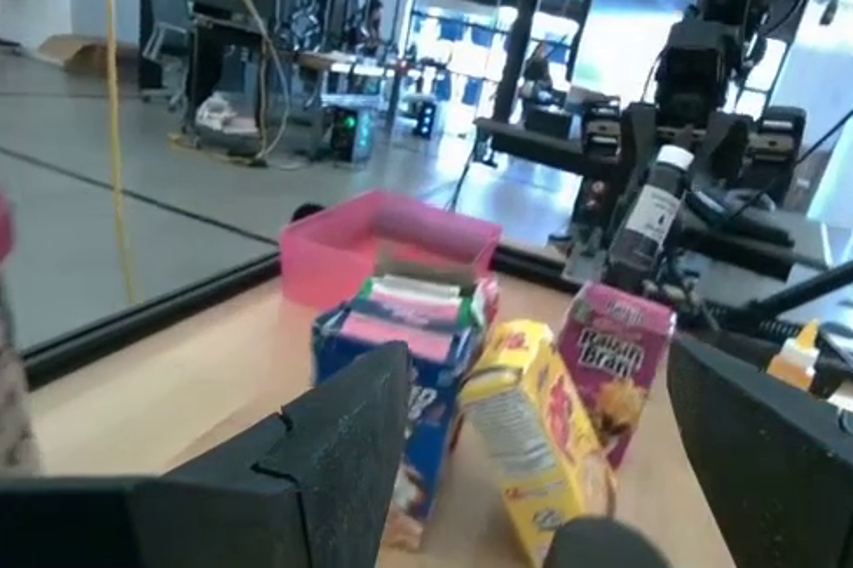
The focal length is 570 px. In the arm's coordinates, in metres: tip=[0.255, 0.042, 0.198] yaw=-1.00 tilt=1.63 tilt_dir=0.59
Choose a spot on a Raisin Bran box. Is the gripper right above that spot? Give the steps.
Raisin Bran box: at (614, 335)
Going straight down, the gripper lands: below the image
Error right in the image ≈ 0.104 m
Error up in the image ≈ 0.266 m
Image right, in the arm's axes = (cos(yaw), sin(yaw)) = (cos(-1.00), sin(-1.00)) = (0.540, -0.841)
Image up, in the arm's axes = (-sin(yaw), cos(yaw)) = (0.841, 0.540)
Move = error right × image right + error up × image up = 0.104 × (0.540, -0.841) + 0.266 × (0.841, 0.540) = (0.280, 0.056) m
Goal = tip + move = (0.255, 0.042) + (0.280, 0.056) = (0.535, 0.098) m
Length of the move = √(0.280² + 0.056²) = 0.286 m
Lined up (within 0.02 m)? 0.286 ≥ 0.02, so no
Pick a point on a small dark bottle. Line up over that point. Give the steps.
Small dark bottle: at (658, 213)
Going straight down, the gripper lands: below the image
Error right in the image ≈ 0.134 m
Error up in the image ≈ 0.344 m
Image right, in the arm's axes = (cos(yaw), sin(yaw)) = (cos(-1.00), sin(-1.00)) = (0.540, -0.841)
Image up, in the arm's axes = (-sin(yaw), cos(yaw)) = (0.841, 0.540)
Move = error right × image right + error up × image up = 0.134 × (0.540, -0.841) + 0.344 × (0.841, 0.540) = (0.362, 0.073) m
Goal = tip + move = (0.255, 0.042) + (0.362, 0.073) = (0.617, 0.115) m
Length of the move = √(0.362² + 0.073²) = 0.369 m
Already lined up (within 0.02 m)? 0.369 ≥ 0.02, so no
